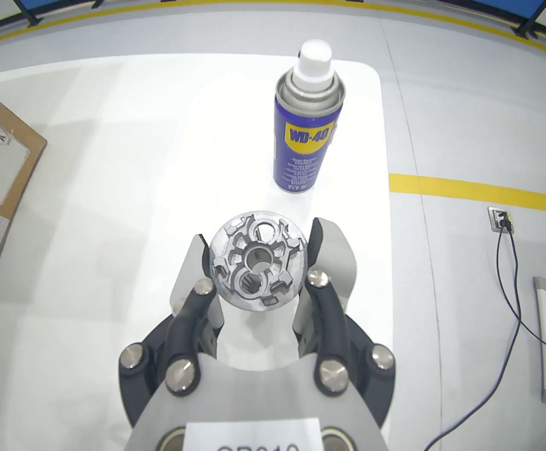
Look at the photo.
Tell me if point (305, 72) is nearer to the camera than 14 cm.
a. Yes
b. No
a
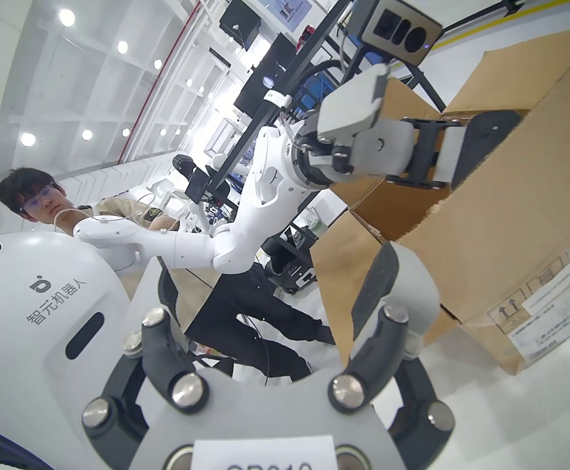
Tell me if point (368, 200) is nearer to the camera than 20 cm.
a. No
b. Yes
a
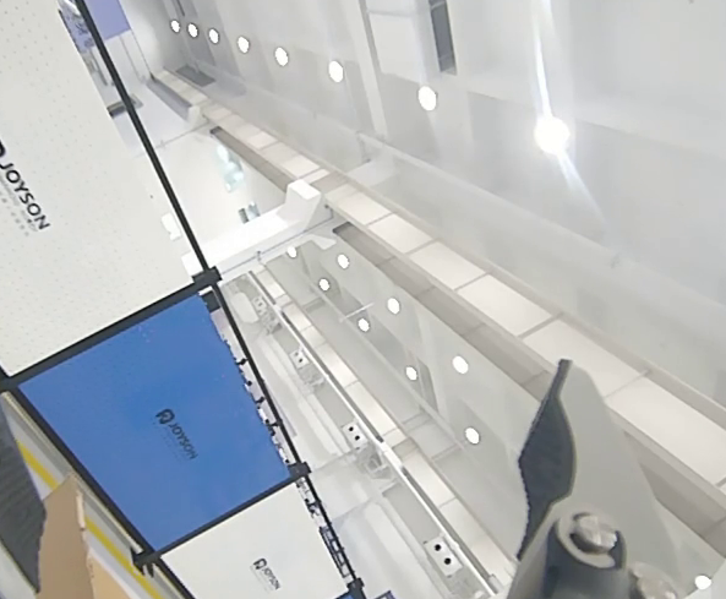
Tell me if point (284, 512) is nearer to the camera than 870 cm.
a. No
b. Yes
b
